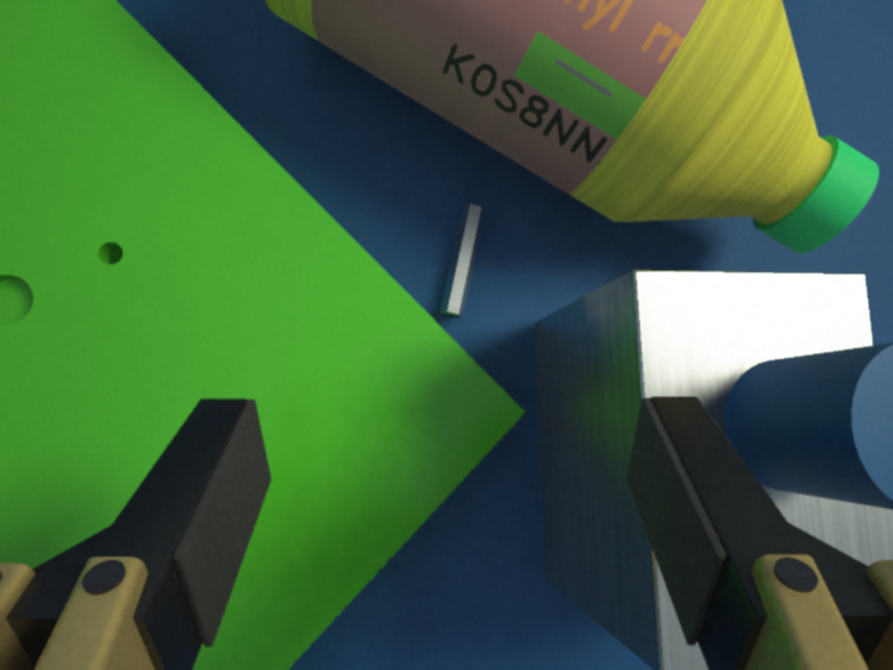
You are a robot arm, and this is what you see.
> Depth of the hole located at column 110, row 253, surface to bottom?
Around 0.7 cm
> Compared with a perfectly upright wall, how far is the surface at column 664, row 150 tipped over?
Around 37°
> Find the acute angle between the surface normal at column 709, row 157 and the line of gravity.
Around 55°
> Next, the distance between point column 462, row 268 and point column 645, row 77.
Around 7.2 cm
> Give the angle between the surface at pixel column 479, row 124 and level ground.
Around 84°
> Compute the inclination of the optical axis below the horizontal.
Around 78°
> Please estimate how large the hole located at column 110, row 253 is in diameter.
Around 0.6 cm
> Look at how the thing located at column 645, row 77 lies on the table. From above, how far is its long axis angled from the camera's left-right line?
Around 29°
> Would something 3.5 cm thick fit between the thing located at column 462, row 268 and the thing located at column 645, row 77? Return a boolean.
False
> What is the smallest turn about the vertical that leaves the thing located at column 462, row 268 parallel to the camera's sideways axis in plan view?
Around 78°
